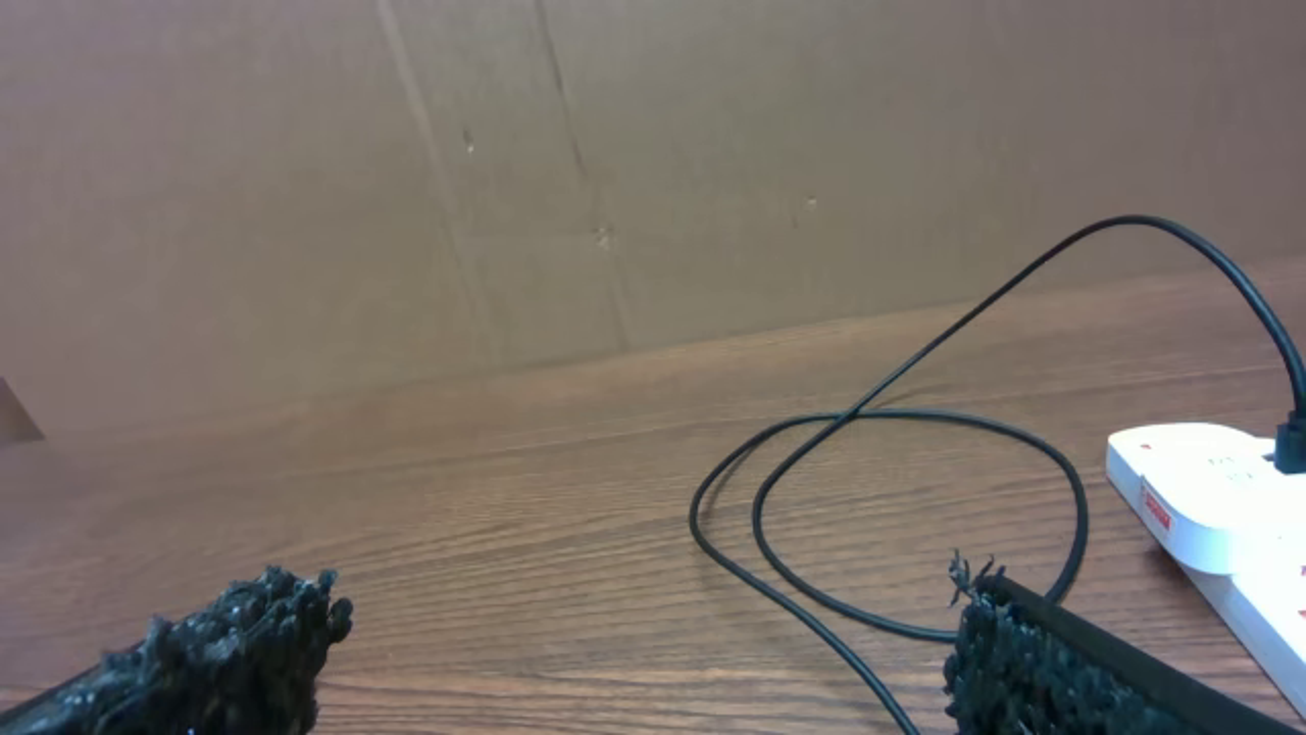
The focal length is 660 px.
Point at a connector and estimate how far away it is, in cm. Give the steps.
Pixel: (1290, 442)
Edges: (1289, 413), (1289, 472)
Apparent span = 472 - 413 = 59 px
True span ≈ 2.3 cm
Depth = focal length × true span / apparent span = 660 × 2.3 / 59 = 25.7 cm
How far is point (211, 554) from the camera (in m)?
0.507
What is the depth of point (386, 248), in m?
0.656
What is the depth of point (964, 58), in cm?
50.3
